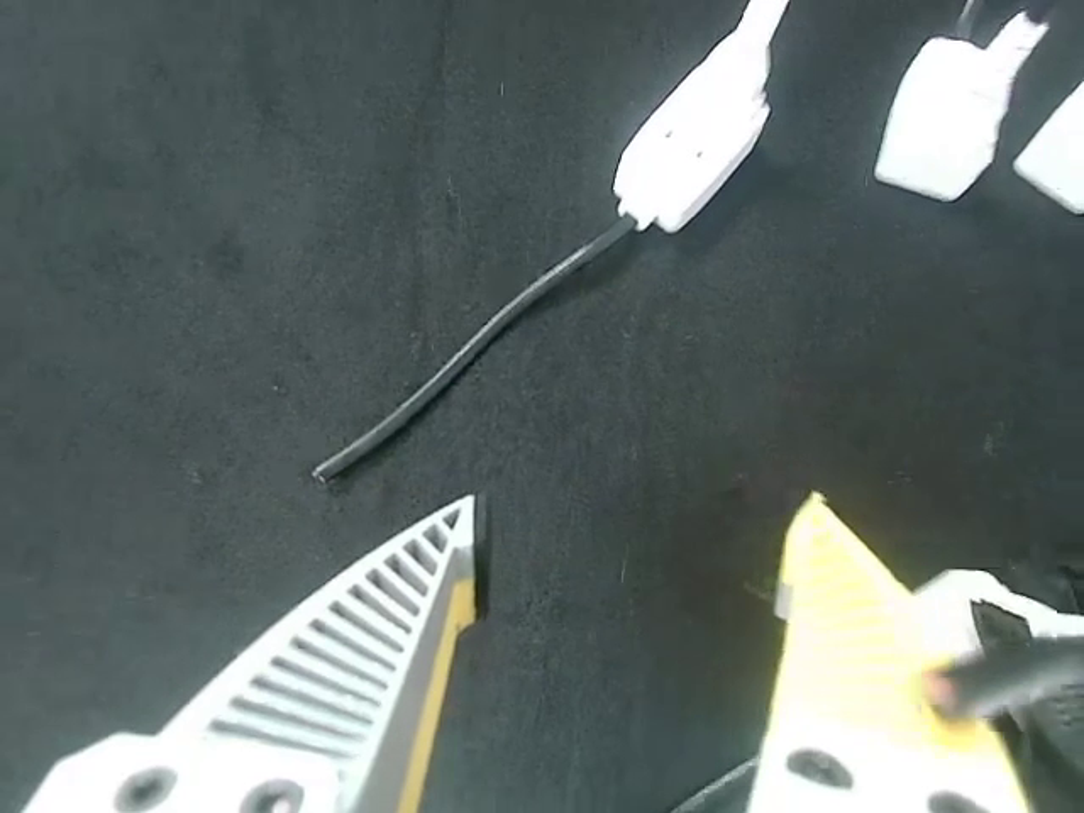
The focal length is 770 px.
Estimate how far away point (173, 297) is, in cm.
24.3
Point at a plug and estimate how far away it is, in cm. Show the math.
Position in the image: (951, 105)
Edge pixels: (905, 77), (1002, 117)
Apparent size = sqrt((1002 - 905)**2 + (117 - 77)**2) = 105 px
Physical size ~ 3.4 cm
Depth = focal length * physical size / apparent size = 770 * 3.4 / 105 = 24.9 cm
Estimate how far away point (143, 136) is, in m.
0.258
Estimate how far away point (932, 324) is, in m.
0.245
